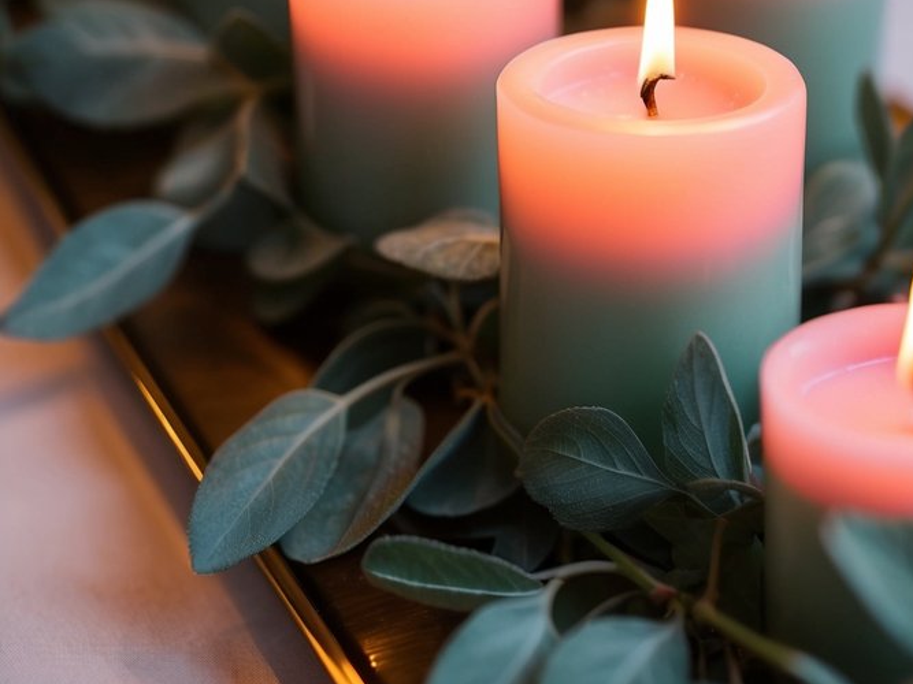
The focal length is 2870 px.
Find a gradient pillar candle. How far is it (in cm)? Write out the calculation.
Location: (645, 219)
Opposite edges: (592, 402), (697, 30)
Apparent size = √((697 - 592)² + (402 - 30)²) = 387 px
Real size ≈ 8.9 cm
Distance from the camera = focal length · real size / apparent size = 2870 · 8.9 / 387 = 66.0 cm
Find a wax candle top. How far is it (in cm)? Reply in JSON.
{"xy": [884, 415], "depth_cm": 60.6}
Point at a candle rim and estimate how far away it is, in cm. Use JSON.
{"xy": [887, 348], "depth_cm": 62.1}
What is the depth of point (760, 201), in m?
0.655
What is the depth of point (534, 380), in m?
0.669
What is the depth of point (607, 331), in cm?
65.8
